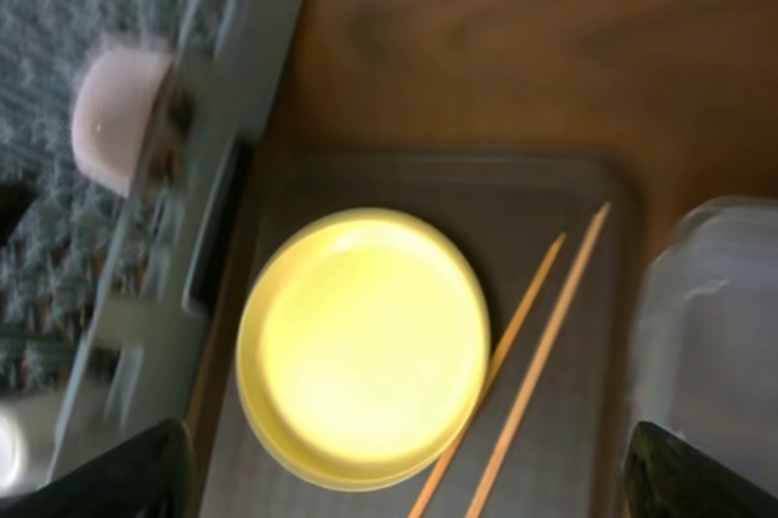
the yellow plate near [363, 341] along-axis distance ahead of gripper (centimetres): 24.4
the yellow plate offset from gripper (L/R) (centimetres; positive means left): +3.0
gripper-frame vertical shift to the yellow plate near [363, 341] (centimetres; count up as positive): -12.2
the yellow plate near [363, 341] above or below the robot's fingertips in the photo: above
